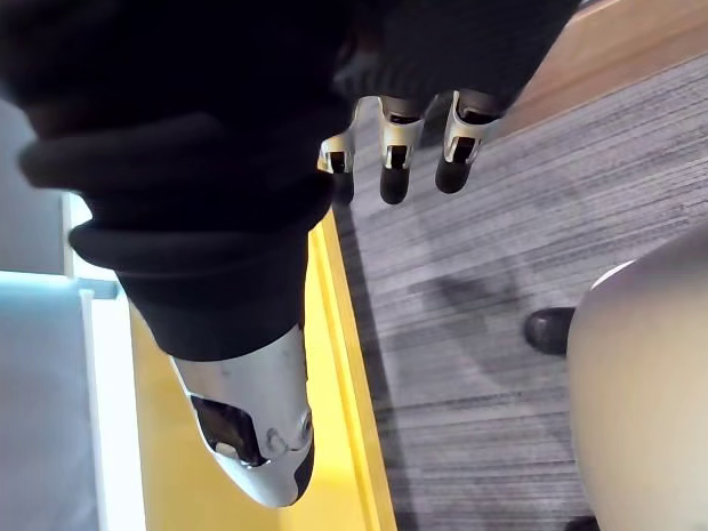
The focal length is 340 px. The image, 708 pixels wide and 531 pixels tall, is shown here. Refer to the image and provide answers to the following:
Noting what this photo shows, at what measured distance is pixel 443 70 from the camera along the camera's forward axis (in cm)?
6.9

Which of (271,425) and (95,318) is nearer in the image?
(271,425)

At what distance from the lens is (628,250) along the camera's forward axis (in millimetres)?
519

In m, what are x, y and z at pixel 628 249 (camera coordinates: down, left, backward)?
(-0.023, -0.398, -0.519)

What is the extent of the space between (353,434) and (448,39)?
1.567ft

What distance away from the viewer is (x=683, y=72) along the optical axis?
20.19 inches

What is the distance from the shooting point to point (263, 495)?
0.229 feet

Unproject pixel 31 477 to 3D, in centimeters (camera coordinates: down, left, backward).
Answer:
(45.1, 68.5, -68.6)

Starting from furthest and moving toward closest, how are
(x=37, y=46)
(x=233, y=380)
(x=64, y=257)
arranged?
(x=64, y=257)
(x=233, y=380)
(x=37, y=46)

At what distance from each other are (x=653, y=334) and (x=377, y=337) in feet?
1.82

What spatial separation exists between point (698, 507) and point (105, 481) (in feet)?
3.51

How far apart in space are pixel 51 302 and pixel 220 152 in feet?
3.53

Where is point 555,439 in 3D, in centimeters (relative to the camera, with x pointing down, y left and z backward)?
(25.9, -30.0, -51.9)

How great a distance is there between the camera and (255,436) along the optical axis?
0.06 meters

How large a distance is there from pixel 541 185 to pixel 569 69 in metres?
0.17

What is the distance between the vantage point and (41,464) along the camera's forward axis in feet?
2.33

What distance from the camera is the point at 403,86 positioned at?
0.230 feet

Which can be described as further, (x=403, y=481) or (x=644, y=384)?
(x=403, y=481)

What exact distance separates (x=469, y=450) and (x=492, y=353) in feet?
0.53

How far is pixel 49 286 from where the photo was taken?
836mm

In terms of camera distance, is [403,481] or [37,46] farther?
[403,481]

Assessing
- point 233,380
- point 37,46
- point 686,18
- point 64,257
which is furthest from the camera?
point 64,257

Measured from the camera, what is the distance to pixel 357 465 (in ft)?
1.46
